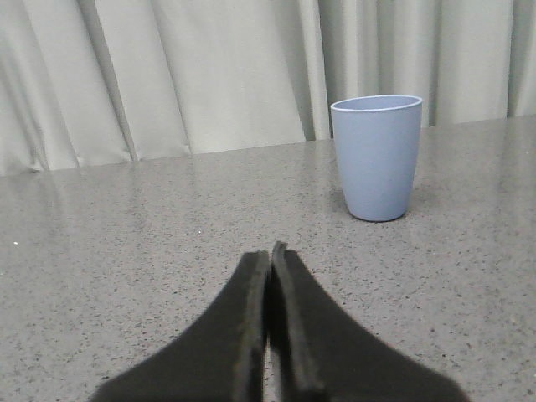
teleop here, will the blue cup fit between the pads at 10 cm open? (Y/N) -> Y.
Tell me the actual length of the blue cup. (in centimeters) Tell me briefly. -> About 12.2 cm, I think.
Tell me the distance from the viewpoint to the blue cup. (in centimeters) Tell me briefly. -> 33.7 cm, roughly.
